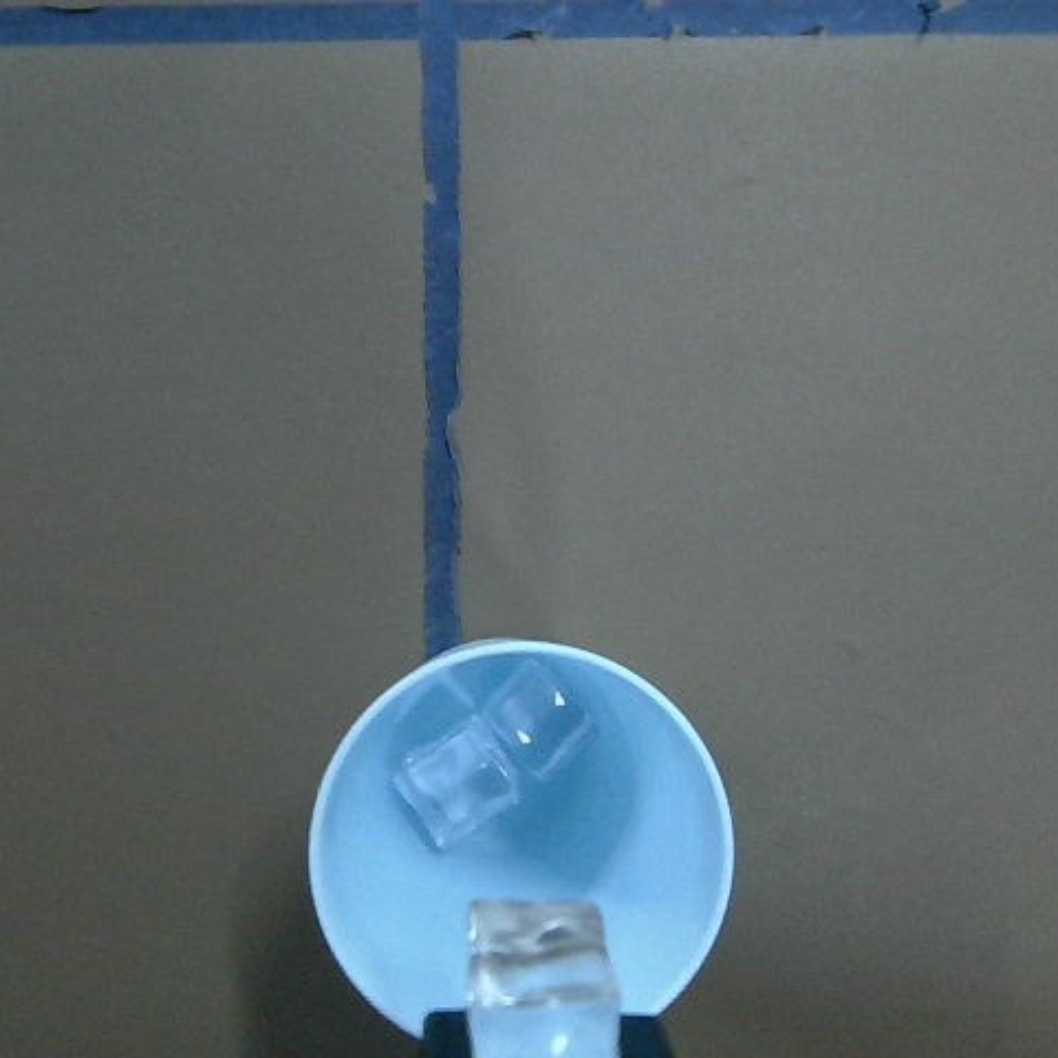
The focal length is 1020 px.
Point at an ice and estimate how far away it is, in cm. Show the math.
Position in the image: (545, 997)
Edge pixels: (470, 978), (613, 978)
Apparent span = 613 - 470 = 143 px
Actual span ≈ 2.1 cm
Depth = focal length × actual span / apparent span = 1020 × 2.1 / 143 = 15.0 cm
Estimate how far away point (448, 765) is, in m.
0.260
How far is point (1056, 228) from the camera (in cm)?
26.4
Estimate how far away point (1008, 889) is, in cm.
26.8
